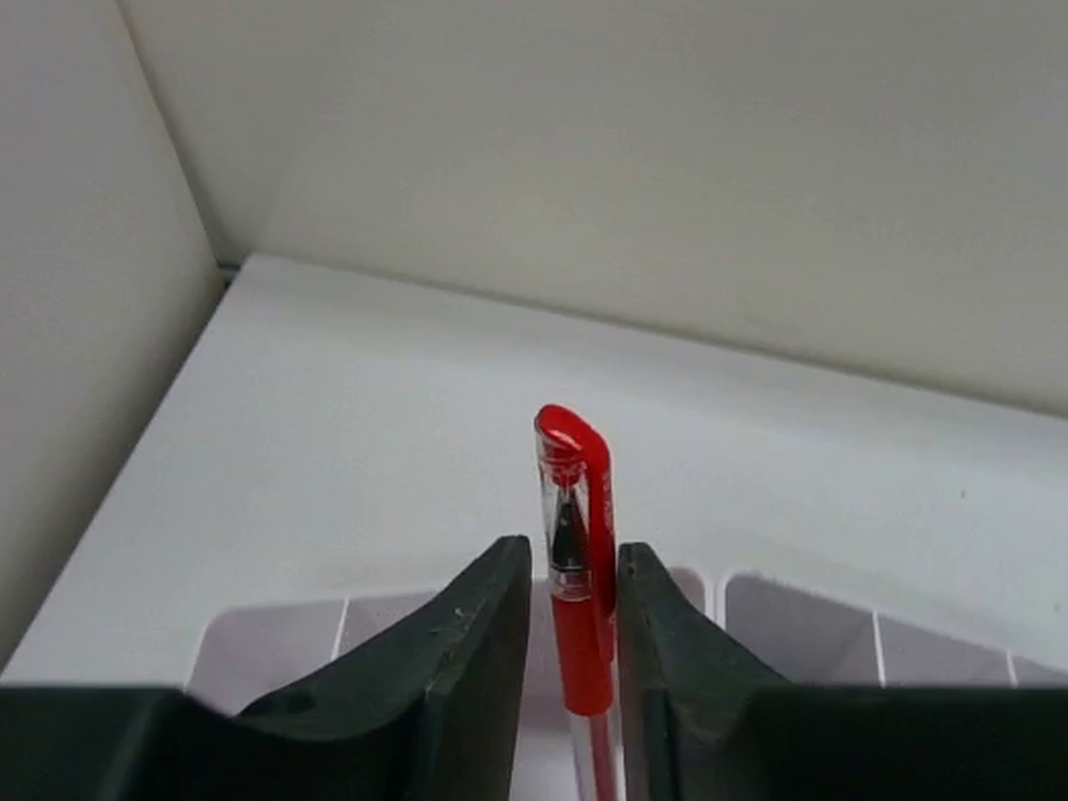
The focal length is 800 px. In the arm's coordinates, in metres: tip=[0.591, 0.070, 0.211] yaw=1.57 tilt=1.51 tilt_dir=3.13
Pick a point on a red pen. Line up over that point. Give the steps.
Red pen: at (588, 698)
Going straight down, the gripper lands at: (537, 789)
Gap right in the image: about 0.004 m
Gap up in the image: about -0.025 m (measured parallel to the ground, though from here the point appears above the landing spot)
Image right, in the arm's axes = (cos(yaw), sin(yaw)) = (cos(1.57), sin(1.57)) = (0.001, 1.000)
Image up, in the arm's axes = (-sin(yaw), cos(yaw)) = (-1.000, 0.001)
Move = gap right * image right + gap up * image up = 0.004 * (0.001, 1.000) + (-0.025) * (-1.000, 0.001) = (0.025, 0.004) m
Goal = tip + move = (0.591, 0.070) + (0.025, 0.004) = (0.616, 0.074) m
Distance to move = sqrt(0.025^2 + 0.004^2) = 0.025 m
Lined up already (within 0.02 m)? 0.025 >= 0.02, so no
